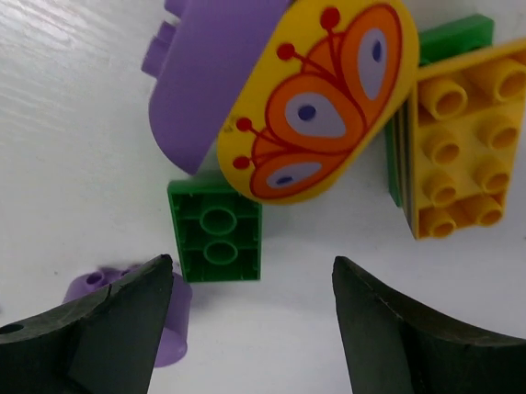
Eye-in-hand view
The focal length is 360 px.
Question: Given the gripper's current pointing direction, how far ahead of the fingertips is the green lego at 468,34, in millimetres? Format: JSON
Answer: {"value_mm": 28}

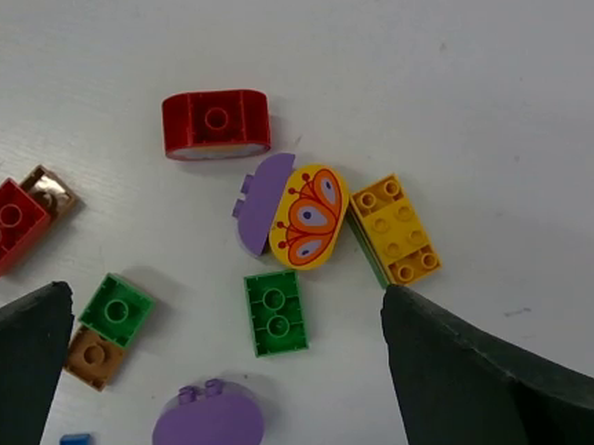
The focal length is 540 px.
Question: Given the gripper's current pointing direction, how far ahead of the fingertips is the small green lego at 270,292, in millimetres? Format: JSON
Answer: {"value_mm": 97}

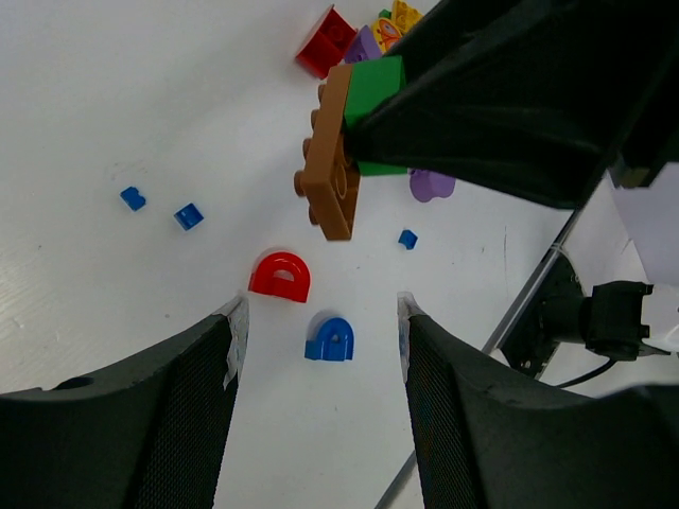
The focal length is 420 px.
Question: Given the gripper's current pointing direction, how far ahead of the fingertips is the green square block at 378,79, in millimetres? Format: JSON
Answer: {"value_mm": 66}

